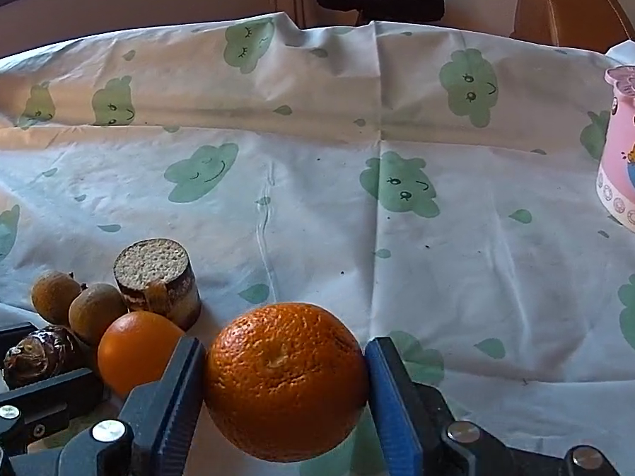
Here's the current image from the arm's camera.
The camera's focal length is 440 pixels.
- Which side of the orange seen at (286, 371), left or right in the camera view, faces away from the small brown fruit seen at (98, 304)?
= right
- In 'the orange seen at (286, 371) is ___ the camera than the small brown fruit seen at (98, 304)', which phrase, farther from or closer to, would make the sentence right?
= closer to
- In normalised coordinates running from -1 at the left edge to +1 at the right edge, is the small brown fruit seen at (98, 304)'s horizontal coordinate positive or negative?
= negative
